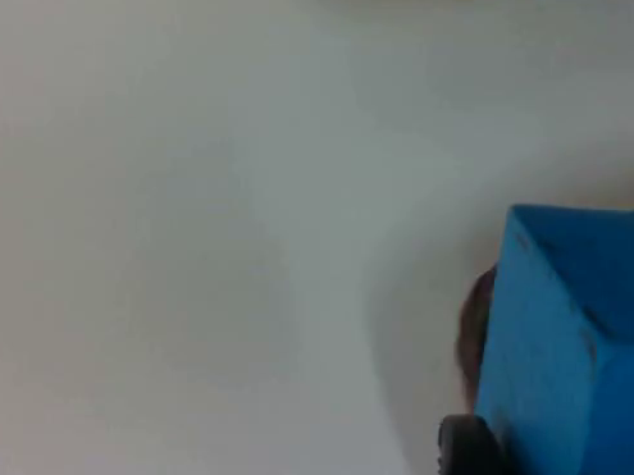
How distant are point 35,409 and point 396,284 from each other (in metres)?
0.15

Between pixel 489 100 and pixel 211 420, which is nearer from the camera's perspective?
pixel 211 420

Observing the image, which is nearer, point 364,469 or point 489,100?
point 364,469

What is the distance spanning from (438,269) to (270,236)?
7.2 cm

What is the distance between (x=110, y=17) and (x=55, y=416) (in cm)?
16.7

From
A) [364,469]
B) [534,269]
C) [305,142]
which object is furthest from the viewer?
[305,142]

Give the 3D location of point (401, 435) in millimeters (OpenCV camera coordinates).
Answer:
(34, 80, 313)

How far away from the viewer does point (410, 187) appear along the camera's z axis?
33.5cm

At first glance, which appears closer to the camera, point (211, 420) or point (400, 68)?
point (211, 420)

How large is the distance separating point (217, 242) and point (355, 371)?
0.254 feet

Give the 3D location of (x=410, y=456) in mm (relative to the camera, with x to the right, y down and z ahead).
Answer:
(37, 88, 311)

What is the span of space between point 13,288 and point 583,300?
27.4 cm

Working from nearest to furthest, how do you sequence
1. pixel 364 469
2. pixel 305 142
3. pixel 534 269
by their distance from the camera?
pixel 534 269, pixel 364 469, pixel 305 142

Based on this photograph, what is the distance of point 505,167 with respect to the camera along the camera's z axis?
0.34 metres

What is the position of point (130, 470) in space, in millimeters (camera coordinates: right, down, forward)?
(-71, 89, 304)

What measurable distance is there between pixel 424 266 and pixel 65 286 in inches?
5.70

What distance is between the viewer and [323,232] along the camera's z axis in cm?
32.9

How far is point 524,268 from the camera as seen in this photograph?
0.10 metres

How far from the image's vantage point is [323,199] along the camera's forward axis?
33.2 centimetres

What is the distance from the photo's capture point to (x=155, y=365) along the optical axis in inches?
12.32

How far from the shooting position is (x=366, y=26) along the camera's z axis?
0.35 metres

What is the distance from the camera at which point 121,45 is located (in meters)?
0.34

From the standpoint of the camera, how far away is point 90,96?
0.34 m
